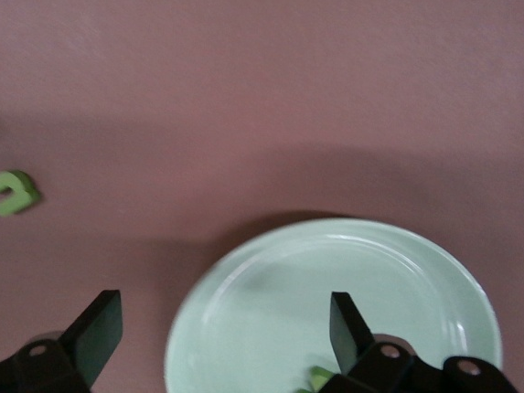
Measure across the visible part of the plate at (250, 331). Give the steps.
Physical size ≈ 17.2 cm
Opposite edges: (174, 322), (479, 284)
Size in pixels = √((479 − 174)² + (322 − 284)²) = 307 px
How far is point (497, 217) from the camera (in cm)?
21.6
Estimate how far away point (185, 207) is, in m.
0.216
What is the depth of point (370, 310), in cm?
22.4
